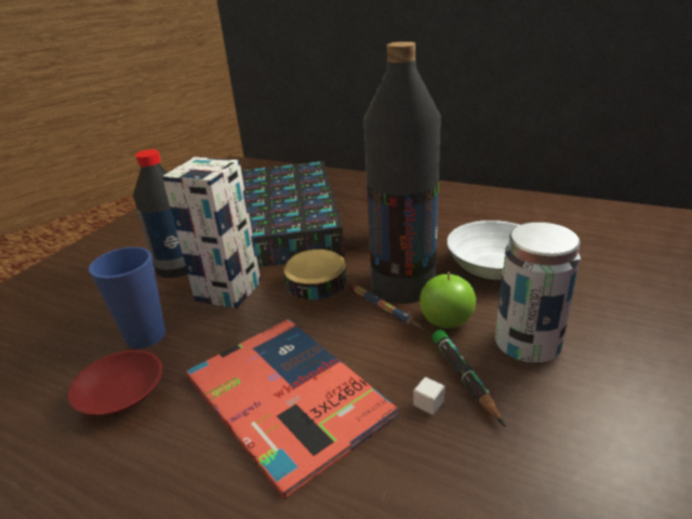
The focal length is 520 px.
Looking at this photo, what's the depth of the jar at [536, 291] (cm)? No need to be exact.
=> 51 cm
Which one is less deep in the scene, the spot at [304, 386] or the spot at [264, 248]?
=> The spot at [304, 386]
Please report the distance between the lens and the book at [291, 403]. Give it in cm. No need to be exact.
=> 53 cm
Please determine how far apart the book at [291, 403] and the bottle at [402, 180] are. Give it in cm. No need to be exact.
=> 27 cm
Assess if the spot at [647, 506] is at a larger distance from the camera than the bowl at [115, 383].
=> No
